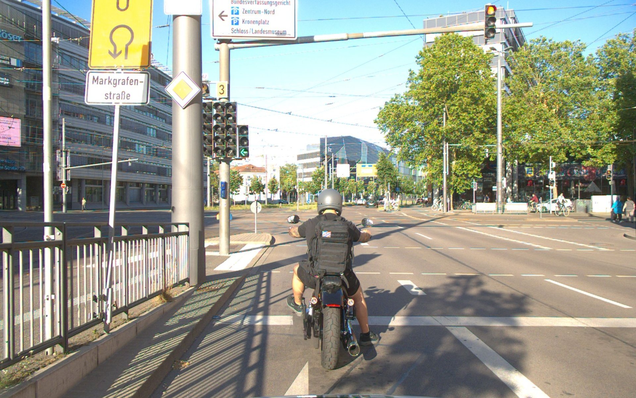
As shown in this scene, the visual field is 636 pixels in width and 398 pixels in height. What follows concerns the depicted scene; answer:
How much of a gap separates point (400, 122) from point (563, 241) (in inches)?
1782

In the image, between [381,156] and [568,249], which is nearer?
[568,249]

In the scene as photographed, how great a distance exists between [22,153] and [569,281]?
7177cm

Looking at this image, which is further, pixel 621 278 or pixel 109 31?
pixel 621 278

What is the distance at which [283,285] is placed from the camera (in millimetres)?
9389

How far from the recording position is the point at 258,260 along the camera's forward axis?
42.1 ft

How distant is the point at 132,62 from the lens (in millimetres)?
5205

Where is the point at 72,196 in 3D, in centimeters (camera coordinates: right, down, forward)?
(-3594, 8, 7649)

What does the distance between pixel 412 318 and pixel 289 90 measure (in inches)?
641

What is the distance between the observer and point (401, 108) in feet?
206

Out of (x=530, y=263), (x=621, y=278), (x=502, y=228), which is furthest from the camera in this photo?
(x=502, y=228)

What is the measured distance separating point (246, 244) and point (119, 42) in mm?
11901

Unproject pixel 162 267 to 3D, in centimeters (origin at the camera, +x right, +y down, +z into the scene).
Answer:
(-204, 87, 680)

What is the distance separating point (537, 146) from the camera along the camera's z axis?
6043 cm

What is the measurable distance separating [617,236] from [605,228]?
479cm

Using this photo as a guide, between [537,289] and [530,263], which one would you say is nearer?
[537,289]

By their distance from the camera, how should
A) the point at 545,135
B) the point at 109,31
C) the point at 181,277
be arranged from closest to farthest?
the point at 109,31, the point at 181,277, the point at 545,135

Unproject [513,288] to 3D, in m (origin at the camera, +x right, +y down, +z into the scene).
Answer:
(3.36, 1.55, 9.42)

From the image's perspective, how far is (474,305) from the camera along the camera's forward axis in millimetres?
7770

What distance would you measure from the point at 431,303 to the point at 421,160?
5754 centimetres

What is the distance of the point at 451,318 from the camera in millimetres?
6939

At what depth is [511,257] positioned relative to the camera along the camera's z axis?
47.4ft

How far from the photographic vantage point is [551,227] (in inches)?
1096
